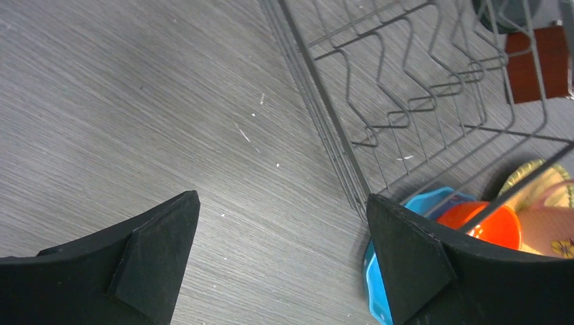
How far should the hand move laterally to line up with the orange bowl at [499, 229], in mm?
The left-right offset of the orange bowl at [499, 229] with respect to the end effector is 255 mm right.
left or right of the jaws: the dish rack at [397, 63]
To line up with the dish rack at [397, 63], the gripper must shift right.
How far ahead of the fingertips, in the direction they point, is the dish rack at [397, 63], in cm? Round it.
The remaining forward travel before the fingers are even with the dish rack at [397, 63] is 22 cm.
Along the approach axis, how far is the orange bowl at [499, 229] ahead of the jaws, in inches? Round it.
Measured along the approach axis, the fingertips are short of the orange bowl at [499, 229] by 3 in.
